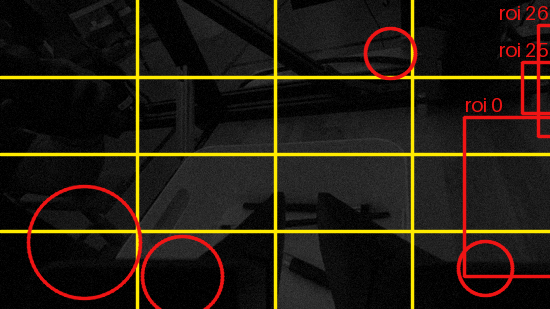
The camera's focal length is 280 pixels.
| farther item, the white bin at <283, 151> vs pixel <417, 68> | pixel <417, 68> |
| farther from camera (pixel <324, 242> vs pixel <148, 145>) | pixel <148, 145> |
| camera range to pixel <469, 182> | 25.1 cm |
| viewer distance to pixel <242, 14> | 36.3 cm |
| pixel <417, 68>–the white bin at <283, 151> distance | 24.3 cm |
